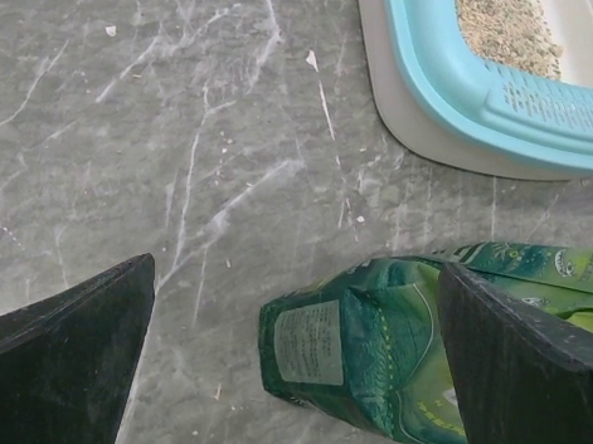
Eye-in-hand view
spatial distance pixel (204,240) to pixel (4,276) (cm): 13.0
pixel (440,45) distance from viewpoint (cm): 36.5
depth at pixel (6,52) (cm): 36.7
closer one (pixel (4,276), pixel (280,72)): pixel (4,276)
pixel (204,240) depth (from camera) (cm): 37.0
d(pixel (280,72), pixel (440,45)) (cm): 14.7
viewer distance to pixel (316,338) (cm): 28.5
